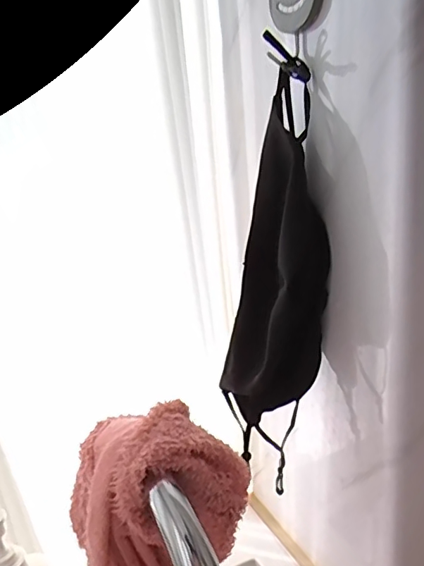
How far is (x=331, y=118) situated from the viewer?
353 mm

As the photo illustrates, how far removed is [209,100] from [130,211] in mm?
131

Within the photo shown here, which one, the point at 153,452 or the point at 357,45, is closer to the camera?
the point at 153,452

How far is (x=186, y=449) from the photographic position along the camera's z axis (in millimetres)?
295

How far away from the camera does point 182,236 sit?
19.70 inches

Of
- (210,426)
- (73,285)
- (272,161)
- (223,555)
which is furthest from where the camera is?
(210,426)

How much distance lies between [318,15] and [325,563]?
500mm

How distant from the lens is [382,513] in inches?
15.28

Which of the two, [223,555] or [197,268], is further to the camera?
[197,268]

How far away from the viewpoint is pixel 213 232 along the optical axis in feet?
1.694

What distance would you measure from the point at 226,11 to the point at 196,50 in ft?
0.174

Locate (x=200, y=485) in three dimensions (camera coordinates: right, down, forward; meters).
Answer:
(-0.007, 0.123, 0.301)

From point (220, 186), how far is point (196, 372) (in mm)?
203

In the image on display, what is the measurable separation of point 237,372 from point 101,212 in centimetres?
20.6

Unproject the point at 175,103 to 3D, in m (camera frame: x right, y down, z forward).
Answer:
(-0.032, -0.160, 0.458)

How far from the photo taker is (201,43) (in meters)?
0.474

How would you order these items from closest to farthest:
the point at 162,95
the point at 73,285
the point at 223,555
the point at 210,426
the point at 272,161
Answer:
1. the point at 223,555
2. the point at 272,161
3. the point at 162,95
4. the point at 73,285
5. the point at 210,426

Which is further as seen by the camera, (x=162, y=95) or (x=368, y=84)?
(x=368, y=84)

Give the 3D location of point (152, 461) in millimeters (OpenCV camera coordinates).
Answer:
(-34, 101, 283)

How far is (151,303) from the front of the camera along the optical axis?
1.729 feet

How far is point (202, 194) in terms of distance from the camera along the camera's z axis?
19.65 inches

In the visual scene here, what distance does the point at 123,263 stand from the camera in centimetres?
51.1

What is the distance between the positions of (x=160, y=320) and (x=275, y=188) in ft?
0.699
